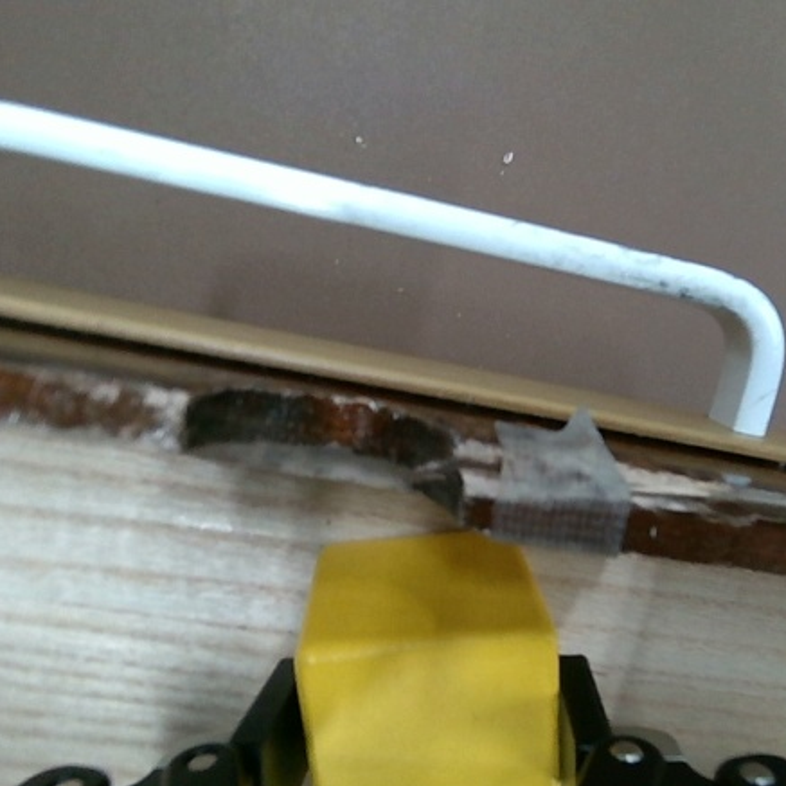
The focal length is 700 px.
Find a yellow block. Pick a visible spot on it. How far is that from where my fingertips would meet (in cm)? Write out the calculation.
Where the fingertips would meet: at (433, 687), depth ≈ 16.4 cm
Yellow block: at (421, 693), depth ≈ 13.5 cm
Ahead = object depth - fingertip depth = 13.5 - 16.4 = -2.9 cm
Right of the fingertips ≈ 0.0 cm
Down from the fingertips ≈ -1.0 cm
Distance = sqrt(ahead^2 + right^2 + down^2) = sqrt((-2.9)^2 + 0.0^2 + (-1.0)^2) = 3.1 cm
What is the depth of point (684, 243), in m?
0.28
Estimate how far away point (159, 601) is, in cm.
16.8
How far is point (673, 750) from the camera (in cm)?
19.5
